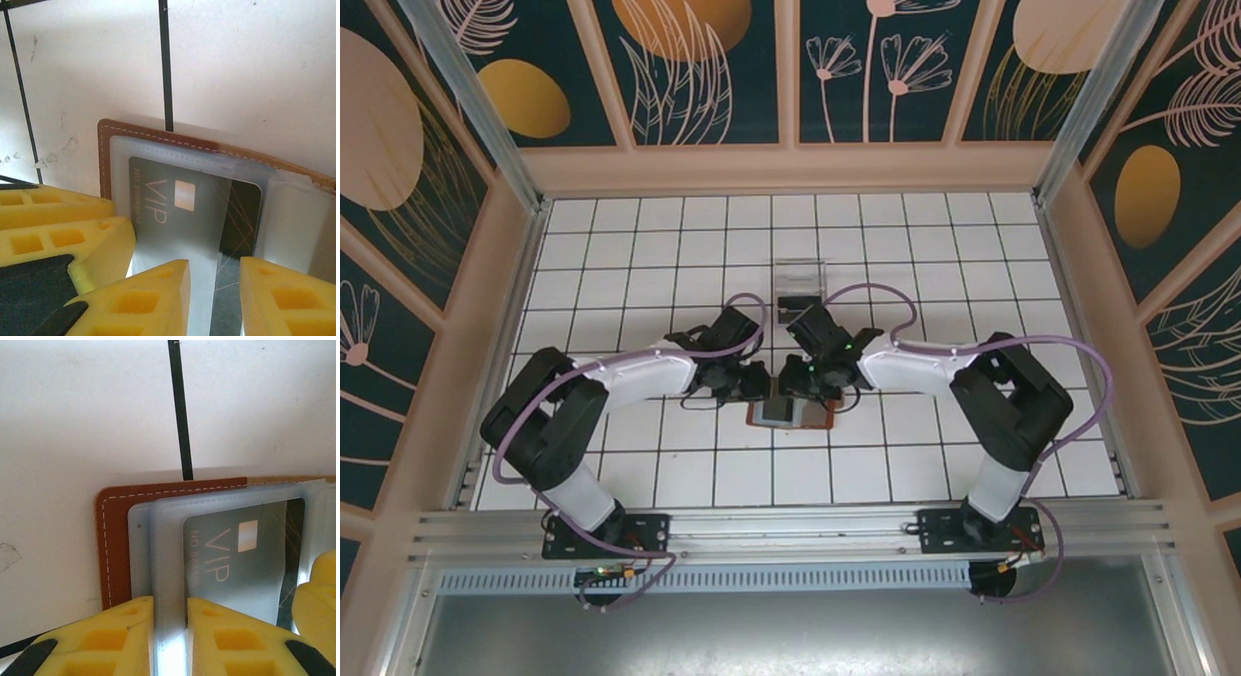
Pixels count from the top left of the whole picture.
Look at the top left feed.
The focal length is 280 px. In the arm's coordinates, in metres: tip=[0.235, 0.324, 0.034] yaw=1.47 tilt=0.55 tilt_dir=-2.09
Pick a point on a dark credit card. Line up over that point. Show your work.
Dark credit card: at (195, 210)
Spot straight below the gripper: (229, 255)
Offset right in the picture ≈ -0.015 m
Offset up in the picture ≈ 0.016 m
Picture right, in the arm's axes = (cos(yaw), sin(yaw)) = (cos(1.47), sin(1.47)) = (0.101, 0.995)
Picture up, in the arm's axes = (-sin(yaw), cos(yaw)) = (-0.995, 0.101)
Move = offset right * picture right + offset up * picture up = -0.015 * (0.101, 0.995) + 0.016 * (-0.995, 0.101) = (-0.017, -0.013) m
Target = tip + move = (0.235, 0.324) + (-0.017, -0.013) = (0.218, 0.311) m
Length of the move = sqrt((-0.017)^2 + (-0.013)^2) = 0.021 m
Lined up before the move (within 0.02 m)? 0.021 >= 0.02, so no
